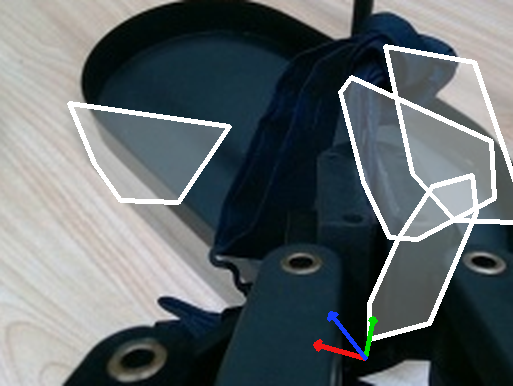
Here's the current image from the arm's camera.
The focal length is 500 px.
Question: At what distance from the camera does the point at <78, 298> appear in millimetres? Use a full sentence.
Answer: As far as I can tell, the point at <78, 298> is 260 mm from the camera.

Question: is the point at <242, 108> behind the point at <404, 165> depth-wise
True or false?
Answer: True.

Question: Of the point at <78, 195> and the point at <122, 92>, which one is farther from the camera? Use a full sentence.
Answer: Between the point at <122, 92> and the point at <78, 195>, the greater distance from the camera belongs to the point at <122, 92>.

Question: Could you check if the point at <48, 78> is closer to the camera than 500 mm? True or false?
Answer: True.

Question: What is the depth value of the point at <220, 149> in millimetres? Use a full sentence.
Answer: The estimated depth of the point at <220, 149> from the camera is 313 mm.

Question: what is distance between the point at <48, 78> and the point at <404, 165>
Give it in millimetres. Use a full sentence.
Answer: The point at <48, 78> and the point at <404, 165> sit about 331 mm from each other.

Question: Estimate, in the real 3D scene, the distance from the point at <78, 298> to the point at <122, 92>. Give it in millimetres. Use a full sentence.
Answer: The 3D distance between the point at <78, 298> and the point at <122, 92> comes to 153 mm.

